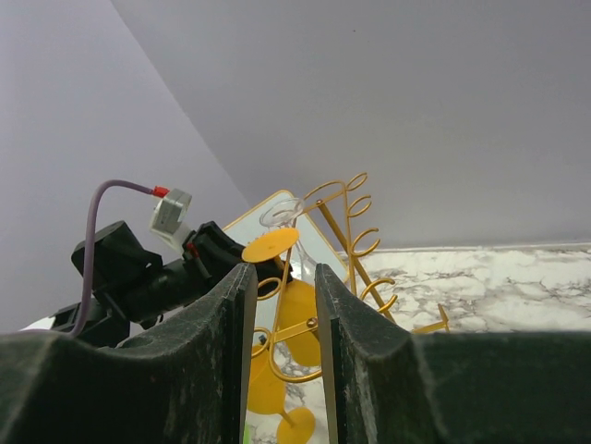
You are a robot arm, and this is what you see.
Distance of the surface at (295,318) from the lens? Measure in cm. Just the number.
46.1
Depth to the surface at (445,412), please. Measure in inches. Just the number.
1.2
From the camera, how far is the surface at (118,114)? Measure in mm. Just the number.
885
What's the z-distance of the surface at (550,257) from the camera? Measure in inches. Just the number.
25.5
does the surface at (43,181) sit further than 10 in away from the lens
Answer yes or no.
yes
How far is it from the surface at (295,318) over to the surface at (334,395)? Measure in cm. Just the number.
38.3
